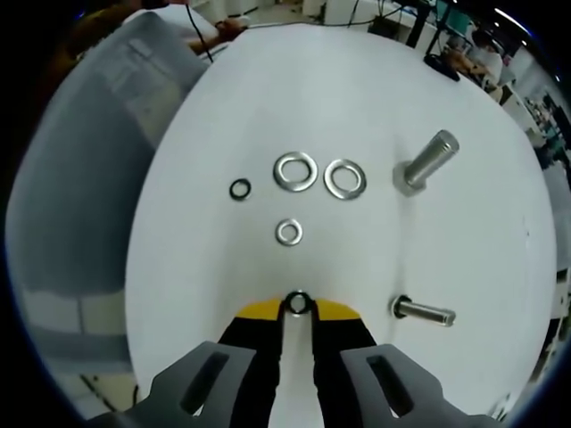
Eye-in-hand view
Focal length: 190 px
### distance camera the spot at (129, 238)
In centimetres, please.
14.5 cm, roughly.

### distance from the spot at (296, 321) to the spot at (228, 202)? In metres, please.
I'd say 0.101 m.

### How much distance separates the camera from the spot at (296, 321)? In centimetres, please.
That's 11.7 cm.

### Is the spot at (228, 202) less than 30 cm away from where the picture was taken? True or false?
true

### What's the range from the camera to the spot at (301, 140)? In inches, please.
Roughly 6.1 in.

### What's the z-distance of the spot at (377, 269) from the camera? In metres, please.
0.125 m.

